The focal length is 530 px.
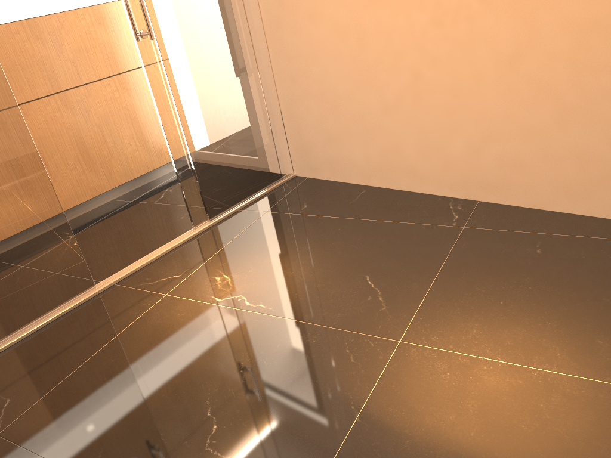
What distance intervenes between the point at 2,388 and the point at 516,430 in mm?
2158

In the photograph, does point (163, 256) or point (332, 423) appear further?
point (163, 256)

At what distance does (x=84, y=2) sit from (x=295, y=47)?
167cm

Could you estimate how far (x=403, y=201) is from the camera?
11.0ft

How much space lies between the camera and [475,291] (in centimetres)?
238

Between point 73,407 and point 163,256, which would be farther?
point 163,256

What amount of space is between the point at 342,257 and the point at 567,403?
53.6 inches

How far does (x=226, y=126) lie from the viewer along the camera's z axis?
352 cm

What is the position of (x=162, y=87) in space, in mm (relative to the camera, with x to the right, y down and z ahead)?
(-849, -838, 3142)

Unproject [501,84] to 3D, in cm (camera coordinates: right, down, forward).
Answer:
(102, -75, 276)

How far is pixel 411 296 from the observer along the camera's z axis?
8.01 ft

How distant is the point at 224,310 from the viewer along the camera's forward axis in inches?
103

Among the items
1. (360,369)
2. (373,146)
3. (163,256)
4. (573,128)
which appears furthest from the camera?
(373,146)

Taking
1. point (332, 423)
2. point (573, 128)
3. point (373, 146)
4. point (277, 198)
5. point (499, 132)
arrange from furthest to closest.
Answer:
point (277, 198) > point (373, 146) > point (499, 132) > point (573, 128) > point (332, 423)

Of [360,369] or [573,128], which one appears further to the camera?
[573,128]

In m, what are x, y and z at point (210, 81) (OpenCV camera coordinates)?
(-0.60, -0.94, 3.36)

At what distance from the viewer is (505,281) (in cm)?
240

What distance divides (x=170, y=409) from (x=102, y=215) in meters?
2.43

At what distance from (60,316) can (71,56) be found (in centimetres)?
207

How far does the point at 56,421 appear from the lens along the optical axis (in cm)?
213

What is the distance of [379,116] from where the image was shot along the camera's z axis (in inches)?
132

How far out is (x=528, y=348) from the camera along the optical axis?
201cm

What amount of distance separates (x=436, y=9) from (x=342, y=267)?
4.77 feet
